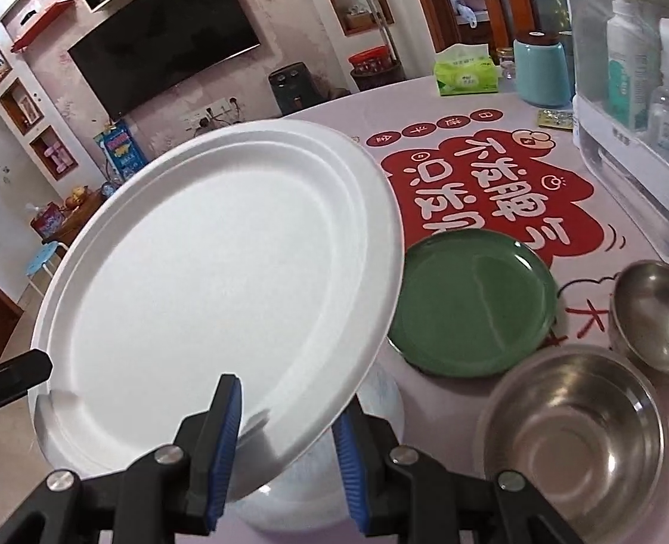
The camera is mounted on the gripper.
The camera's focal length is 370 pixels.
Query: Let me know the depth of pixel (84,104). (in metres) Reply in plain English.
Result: In camera coordinates, pixel (84,104) has a depth of 1.822 metres.
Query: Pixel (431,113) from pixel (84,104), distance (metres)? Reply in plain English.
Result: Measured point to point, pixel (431,113) and pixel (84,104) are 2.305 metres apart.
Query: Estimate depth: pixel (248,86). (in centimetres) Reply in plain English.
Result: From where the picture was taken, pixel (248,86) is about 192.0 centimetres away.
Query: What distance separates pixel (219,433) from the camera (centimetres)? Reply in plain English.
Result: Pixel (219,433) has a depth from the camera of 8.2 centimetres.
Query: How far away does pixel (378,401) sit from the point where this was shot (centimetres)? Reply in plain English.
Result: The depth of pixel (378,401) is 28.2 centimetres.
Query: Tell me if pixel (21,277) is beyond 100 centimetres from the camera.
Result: yes
